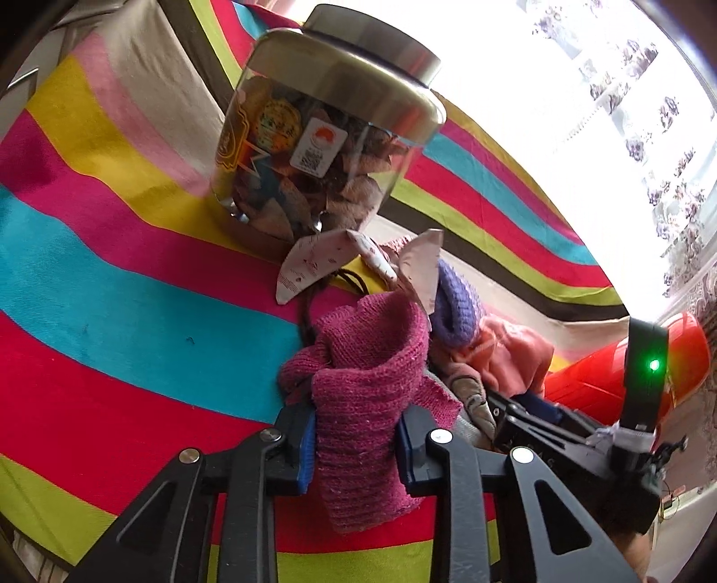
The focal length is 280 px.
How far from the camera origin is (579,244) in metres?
0.491

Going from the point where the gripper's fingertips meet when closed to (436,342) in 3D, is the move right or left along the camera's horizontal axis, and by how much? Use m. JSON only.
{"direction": "right", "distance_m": 0.056}

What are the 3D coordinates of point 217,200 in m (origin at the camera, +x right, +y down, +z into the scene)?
(-0.095, -0.076, 0.167)

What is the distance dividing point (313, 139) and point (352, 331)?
0.098 m

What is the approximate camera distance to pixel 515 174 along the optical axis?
0.438 metres

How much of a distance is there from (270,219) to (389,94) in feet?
0.339

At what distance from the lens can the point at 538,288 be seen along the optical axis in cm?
44.3

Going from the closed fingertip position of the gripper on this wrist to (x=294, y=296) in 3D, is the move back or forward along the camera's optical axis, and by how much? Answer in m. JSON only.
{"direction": "forward", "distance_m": 0.045}

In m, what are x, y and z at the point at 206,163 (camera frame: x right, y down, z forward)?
(-0.126, -0.124, 0.189)

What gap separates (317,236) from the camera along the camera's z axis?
168mm

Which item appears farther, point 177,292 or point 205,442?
point 177,292

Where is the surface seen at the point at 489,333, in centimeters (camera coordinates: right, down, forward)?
(9.9, 1.8, 18.4)

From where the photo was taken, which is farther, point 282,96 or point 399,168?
point 399,168

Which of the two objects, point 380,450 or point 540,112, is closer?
point 380,450

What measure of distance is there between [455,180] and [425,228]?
0.133m

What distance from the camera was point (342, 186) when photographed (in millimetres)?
156

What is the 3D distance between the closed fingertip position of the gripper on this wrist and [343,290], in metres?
0.088

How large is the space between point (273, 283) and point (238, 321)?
0.038 meters

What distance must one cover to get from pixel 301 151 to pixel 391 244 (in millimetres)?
127

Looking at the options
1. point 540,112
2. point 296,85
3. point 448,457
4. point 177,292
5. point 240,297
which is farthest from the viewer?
point 540,112

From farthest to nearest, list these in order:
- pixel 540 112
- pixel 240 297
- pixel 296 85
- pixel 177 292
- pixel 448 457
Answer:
pixel 540 112 → pixel 240 297 → pixel 177 292 → pixel 296 85 → pixel 448 457

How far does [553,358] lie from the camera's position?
36.4 centimetres

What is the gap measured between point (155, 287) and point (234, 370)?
68 millimetres

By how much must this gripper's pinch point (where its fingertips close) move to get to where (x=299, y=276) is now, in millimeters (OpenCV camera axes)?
(-35, -56, 47)

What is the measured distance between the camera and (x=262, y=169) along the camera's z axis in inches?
5.46

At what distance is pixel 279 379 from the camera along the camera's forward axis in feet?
0.449

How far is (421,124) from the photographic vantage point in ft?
0.433
